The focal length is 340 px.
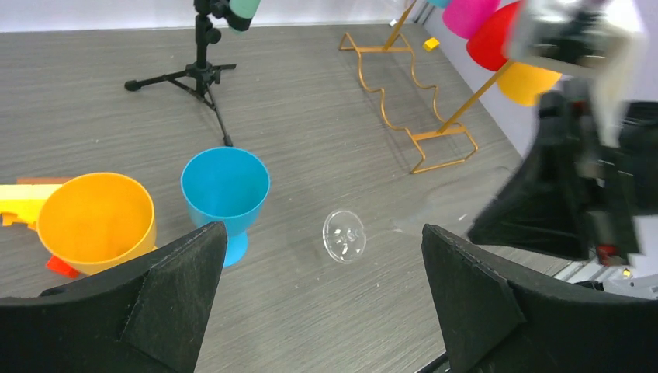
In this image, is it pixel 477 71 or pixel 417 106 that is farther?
pixel 477 71

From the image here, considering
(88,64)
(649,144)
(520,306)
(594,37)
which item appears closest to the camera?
(520,306)

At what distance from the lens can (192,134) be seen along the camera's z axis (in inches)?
20.98

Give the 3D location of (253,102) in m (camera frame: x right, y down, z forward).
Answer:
(-0.136, -0.152, 0.604)

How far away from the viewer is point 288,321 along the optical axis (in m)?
0.44

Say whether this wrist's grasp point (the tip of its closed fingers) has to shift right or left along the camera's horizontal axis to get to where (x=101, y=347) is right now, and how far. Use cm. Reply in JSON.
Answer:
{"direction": "left", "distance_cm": 4.3}

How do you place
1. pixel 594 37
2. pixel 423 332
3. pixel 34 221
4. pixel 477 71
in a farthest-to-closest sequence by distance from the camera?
pixel 477 71
pixel 423 332
pixel 34 221
pixel 594 37

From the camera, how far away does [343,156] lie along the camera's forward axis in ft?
2.00

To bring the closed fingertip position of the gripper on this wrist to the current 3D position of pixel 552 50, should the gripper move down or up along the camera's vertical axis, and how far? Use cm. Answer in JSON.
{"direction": "up", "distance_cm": 8.0}

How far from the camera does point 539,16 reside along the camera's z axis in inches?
5.68

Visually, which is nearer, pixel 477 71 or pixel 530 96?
pixel 530 96

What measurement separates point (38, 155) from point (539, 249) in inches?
22.89

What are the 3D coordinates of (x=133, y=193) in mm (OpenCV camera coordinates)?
(-186, 6, 316)

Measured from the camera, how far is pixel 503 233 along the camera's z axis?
247 millimetres

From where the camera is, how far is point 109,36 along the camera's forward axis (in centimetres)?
57.3

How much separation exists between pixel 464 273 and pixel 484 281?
0.045ft

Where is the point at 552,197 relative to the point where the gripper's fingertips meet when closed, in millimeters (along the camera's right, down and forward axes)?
(141, -12, 55)

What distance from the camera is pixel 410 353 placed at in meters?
0.47

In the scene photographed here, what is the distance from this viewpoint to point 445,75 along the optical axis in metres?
0.85

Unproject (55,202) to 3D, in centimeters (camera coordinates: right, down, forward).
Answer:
(-23.3, 1.3, 28.2)

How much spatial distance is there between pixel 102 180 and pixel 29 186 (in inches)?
6.88

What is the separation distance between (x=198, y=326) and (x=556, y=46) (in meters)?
0.19

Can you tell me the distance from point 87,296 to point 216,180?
13.06 inches

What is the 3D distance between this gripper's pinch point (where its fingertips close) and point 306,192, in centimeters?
40.0

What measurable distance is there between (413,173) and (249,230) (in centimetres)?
33.3

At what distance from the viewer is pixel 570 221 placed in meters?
0.21

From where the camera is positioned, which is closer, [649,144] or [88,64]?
[649,144]
